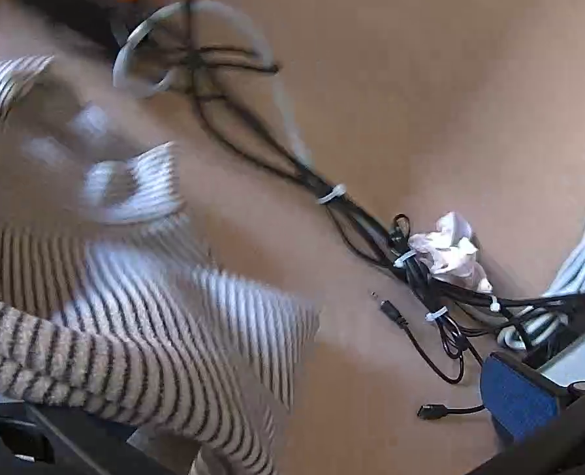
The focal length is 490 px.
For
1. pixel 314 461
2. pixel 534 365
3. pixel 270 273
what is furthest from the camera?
pixel 534 365

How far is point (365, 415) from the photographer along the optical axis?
0.804 feet

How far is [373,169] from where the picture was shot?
374mm

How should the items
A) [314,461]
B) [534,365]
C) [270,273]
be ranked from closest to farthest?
[314,461]
[270,273]
[534,365]

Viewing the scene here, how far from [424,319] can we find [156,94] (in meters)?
0.252

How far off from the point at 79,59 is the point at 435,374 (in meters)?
0.326

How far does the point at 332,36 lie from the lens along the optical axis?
1.111 feet

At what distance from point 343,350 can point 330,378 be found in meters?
0.025

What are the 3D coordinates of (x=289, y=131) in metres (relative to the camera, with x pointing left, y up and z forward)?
(0.002, 0.075, 0.340)

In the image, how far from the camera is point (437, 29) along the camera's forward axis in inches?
12.50

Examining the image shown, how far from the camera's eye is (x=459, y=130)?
346 millimetres

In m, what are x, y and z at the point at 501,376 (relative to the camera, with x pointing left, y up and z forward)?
(-0.053, -0.036, 0.114)

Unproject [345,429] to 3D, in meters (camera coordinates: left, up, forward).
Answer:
(-0.025, -0.095, 0.229)

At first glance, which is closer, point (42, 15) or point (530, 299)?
point (42, 15)

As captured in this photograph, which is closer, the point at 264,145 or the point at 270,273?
the point at 270,273

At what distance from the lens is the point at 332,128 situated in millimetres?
368

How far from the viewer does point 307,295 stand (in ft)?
0.935

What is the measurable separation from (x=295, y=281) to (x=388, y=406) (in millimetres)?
91

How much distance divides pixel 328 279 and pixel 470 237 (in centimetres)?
13.9

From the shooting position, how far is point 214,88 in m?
0.341

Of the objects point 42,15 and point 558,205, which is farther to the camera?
point 558,205

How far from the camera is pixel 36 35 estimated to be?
28.6cm

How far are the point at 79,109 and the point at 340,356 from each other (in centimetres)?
19.1
